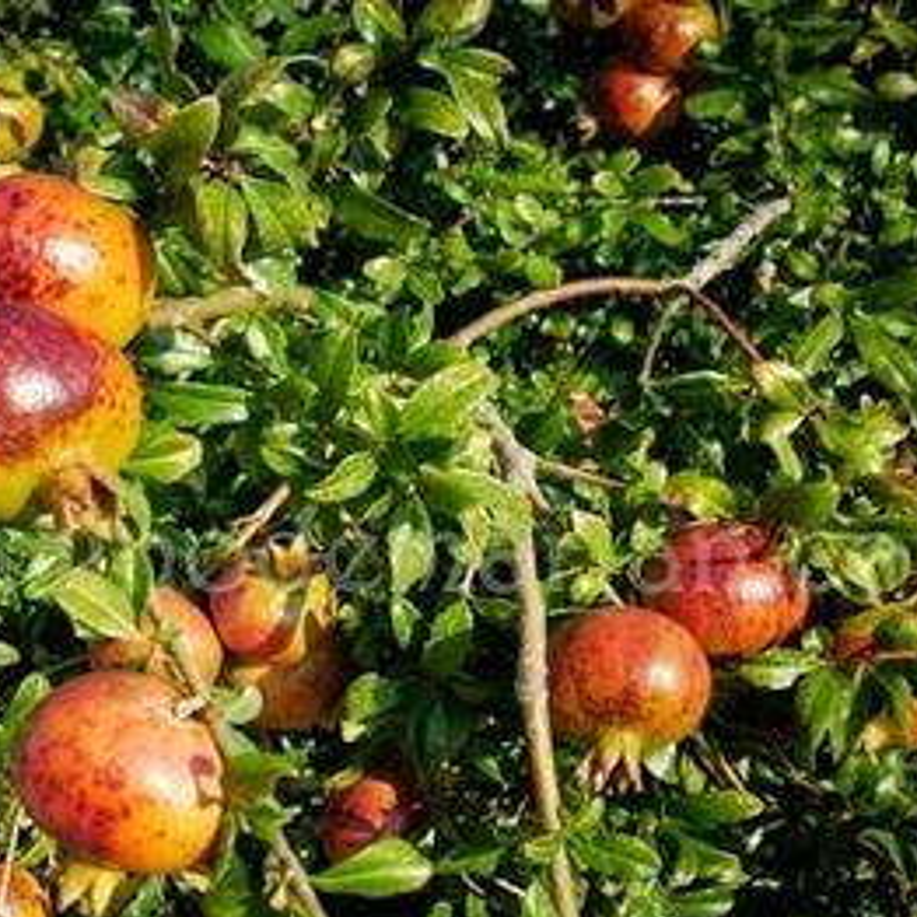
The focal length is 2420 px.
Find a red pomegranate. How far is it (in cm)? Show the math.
Location: (120, 775)
Endpoints: (40, 708), (211, 845)
Apparent size = sqrt((211 - 40)^2 + (845 - 708)^2) = 219 px
Actual size ≈ 6.6 cm
Depth = focal length * actual size / apparent size = 2420 * 6.6 / 219 = 72.9 cm
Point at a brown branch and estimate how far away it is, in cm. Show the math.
Location: (225, 306)
Endpoints: (148, 316), (313, 292)
Apparent size = sqrt((313 - 148)^2 + (316 - 292)^2) = 167 px
Actual size ≈ 5.5 cm
Depth = focal length * actual size / apparent size = 2420 * 5.5 / 167 = 79.7 cm
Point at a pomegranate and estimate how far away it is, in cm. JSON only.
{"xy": [22, 407], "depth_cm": 68.1}
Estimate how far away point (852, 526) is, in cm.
88.5
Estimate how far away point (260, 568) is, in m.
0.87
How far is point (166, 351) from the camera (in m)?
0.83
